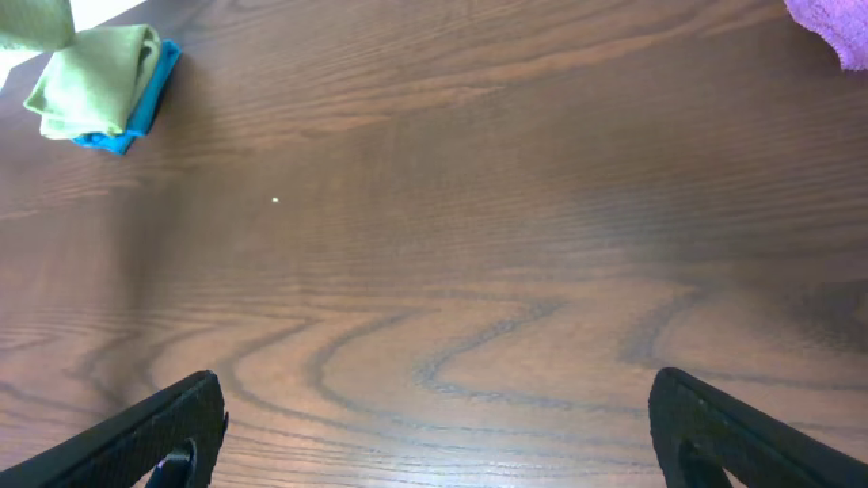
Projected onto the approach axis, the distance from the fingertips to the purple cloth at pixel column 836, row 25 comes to 218 millimeters.
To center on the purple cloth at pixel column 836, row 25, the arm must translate right.
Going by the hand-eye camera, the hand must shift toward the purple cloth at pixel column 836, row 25 up.
